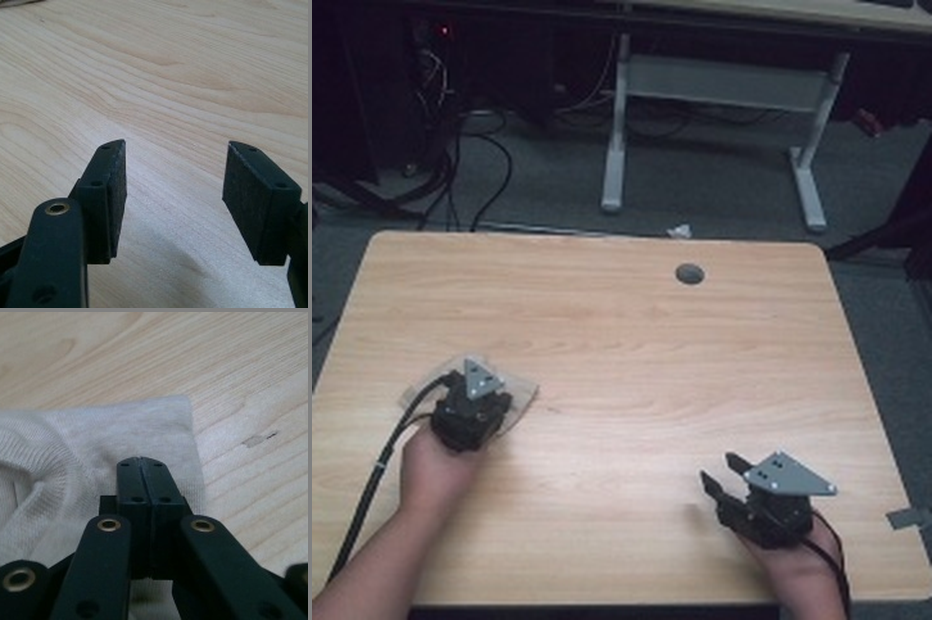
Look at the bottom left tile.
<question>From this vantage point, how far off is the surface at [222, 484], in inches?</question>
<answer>4.8 inches or so.</answer>
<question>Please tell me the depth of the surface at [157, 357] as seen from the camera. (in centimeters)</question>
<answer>Looks like 15.9 centimeters.</answer>
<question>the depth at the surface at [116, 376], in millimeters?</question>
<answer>The camera is 150 millimeters from the surface at [116, 376].</answer>
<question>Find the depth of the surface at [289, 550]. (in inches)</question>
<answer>Its depth is about 4.4 inches.</answer>
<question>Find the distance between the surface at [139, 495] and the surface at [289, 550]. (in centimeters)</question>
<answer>Somewhere around 6.7 centimeters.</answer>
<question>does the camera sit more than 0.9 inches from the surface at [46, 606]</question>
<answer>Yes</answer>
